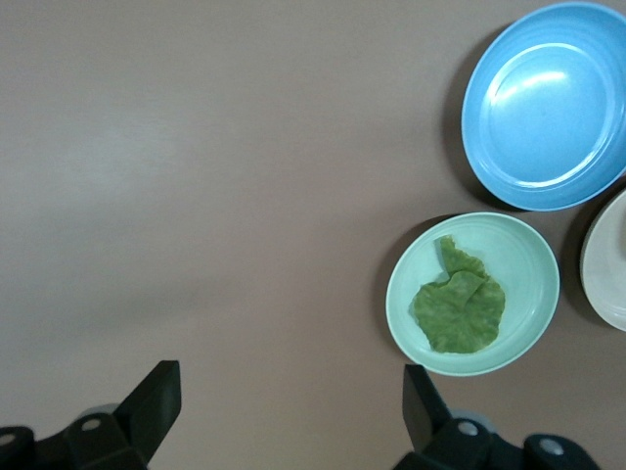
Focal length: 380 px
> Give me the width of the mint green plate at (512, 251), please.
0.201 m
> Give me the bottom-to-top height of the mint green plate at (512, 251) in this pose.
0.021 m
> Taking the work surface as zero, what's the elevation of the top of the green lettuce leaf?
0.020 m
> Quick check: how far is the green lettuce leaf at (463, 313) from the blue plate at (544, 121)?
0.231 m
